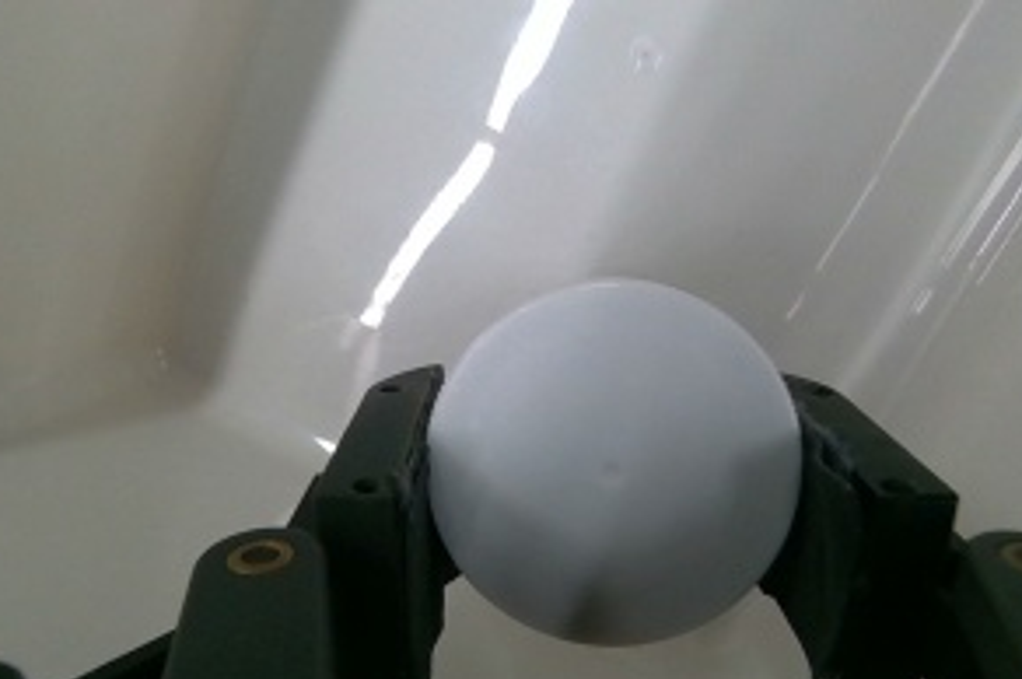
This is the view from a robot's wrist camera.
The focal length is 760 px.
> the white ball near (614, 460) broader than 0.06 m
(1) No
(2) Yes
1
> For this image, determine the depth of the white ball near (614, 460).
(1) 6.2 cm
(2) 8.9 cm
2
